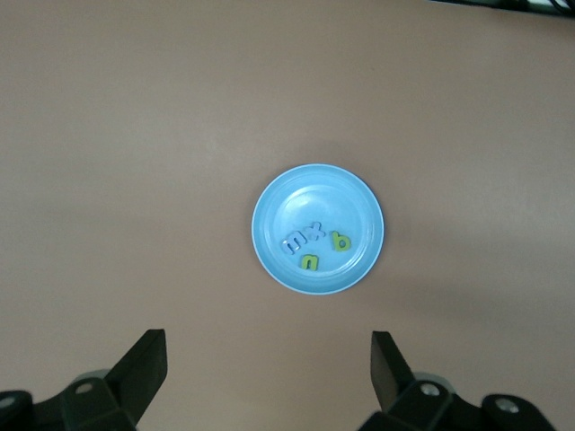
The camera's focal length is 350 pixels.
Quick check: width of the blue plate near (318,217)? Reply in plain English.
Approximately 200 millimetres.
Need depth of the green letter near (342,242) from the camera. Reply in plain English.
It's 544 millimetres away.
